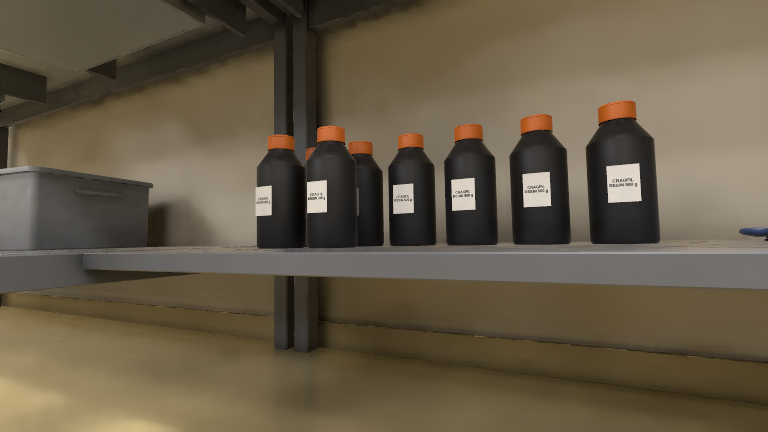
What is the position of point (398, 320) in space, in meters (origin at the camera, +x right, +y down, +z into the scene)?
(0.031, 0.225, 0.820)

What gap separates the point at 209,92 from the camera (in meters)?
1.117

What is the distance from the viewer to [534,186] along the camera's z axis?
453mm

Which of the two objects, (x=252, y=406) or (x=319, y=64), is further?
(x=319, y=64)

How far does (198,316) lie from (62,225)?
1.301 feet

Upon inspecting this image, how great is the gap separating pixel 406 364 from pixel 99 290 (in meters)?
1.166

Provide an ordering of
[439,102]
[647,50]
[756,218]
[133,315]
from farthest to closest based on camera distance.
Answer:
[133,315], [439,102], [647,50], [756,218]

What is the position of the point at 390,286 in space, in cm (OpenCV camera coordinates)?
(1.4, 15.4, 83.2)

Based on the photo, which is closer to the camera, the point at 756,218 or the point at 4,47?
the point at 756,218

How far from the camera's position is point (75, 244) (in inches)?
35.10

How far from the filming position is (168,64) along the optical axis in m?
1.127

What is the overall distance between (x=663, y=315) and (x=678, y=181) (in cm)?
21.8

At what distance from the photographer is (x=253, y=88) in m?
1.040

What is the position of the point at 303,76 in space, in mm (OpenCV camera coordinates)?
(-188, -325, 889)

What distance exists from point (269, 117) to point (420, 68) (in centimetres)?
42.8

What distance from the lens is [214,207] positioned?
3.559 feet

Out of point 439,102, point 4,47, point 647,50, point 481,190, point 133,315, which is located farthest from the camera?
point 133,315

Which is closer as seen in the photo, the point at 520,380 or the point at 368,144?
the point at 368,144

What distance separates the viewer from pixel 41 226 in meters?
0.828

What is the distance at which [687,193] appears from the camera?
24.04 inches

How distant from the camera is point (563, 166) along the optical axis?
45.6 cm

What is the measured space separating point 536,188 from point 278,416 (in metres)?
0.469

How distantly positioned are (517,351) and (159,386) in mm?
642
